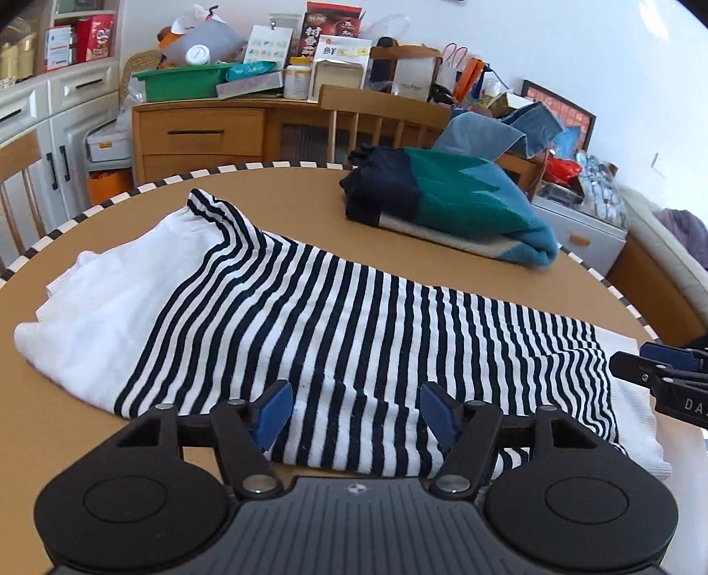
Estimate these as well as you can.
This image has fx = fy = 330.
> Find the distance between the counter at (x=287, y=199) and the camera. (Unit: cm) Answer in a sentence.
From where the picture was taken, the counter at (x=287, y=199) is about 41.4 centimetres away.
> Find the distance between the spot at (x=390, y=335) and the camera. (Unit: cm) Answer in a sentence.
From where the picture was taken, the spot at (x=390, y=335) is about 25.6 centimetres away.
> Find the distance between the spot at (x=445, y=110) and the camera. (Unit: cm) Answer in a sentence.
From where the picture was taken, the spot at (x=445, y=110) is about 67.7 centimetres away.
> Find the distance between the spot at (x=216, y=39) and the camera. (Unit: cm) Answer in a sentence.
From where the picture was taken, the spot at (x=216, y=39) is about 62.7 centimetres away.
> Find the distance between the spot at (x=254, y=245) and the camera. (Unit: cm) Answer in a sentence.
From where the picture was taken, the spot at (x=254, y=245) is about 29.7 centimetres away.
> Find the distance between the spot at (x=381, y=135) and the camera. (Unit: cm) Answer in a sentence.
From where the picture was taken, the spot at (x=381, y=135) is about 75.1 centimetres away.
